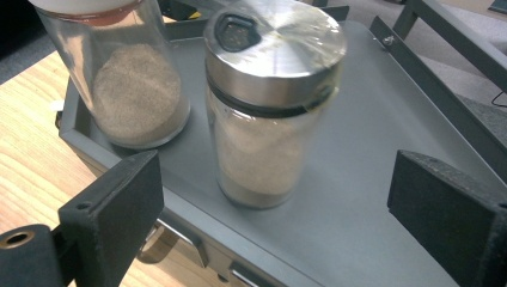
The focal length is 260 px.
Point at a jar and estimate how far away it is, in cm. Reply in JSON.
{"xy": [107, 32], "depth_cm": 12.0}
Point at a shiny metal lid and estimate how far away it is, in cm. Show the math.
Location: (275, 40)
Opposite edges: (207, 54), (343, 54)
Apparent span = 343 - 207 = 136 px
True span ≈ 4.6 cm
Depth = focal length · true span / apparent span = 260 · 4.6 / 136 = 8.8 cm
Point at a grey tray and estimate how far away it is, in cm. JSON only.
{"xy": [328, 240], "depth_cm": 15.1}
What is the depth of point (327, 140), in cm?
19.1
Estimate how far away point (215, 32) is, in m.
0.094
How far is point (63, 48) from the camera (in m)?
0.126
